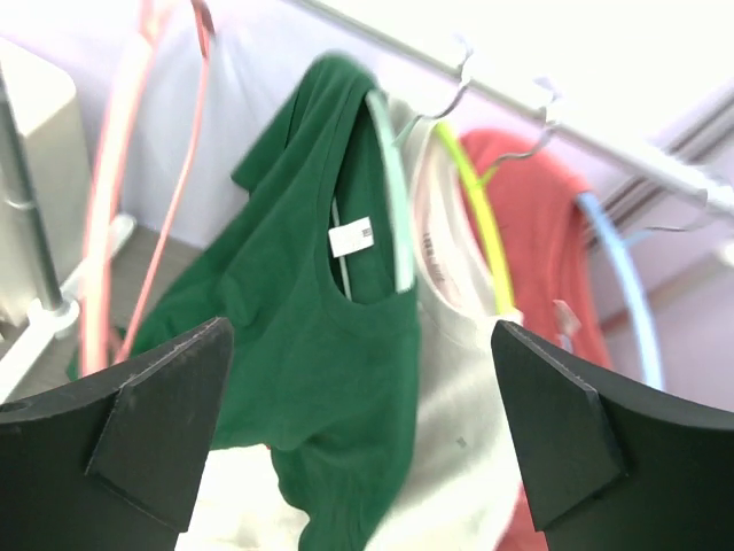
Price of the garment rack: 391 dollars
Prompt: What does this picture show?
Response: Green, white and red garments hang on colourful hangers from a pale rail, with two dark gripper fingers in the foreground.

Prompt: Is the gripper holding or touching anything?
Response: The gripper doesn't appear to be holding anything.

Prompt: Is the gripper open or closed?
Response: It is open.

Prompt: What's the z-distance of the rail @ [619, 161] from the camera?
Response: 28.0 cm.

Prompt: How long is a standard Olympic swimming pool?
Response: A standard Olympic swimming pool is 50 metres long.

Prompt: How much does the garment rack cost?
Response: 391 dollars

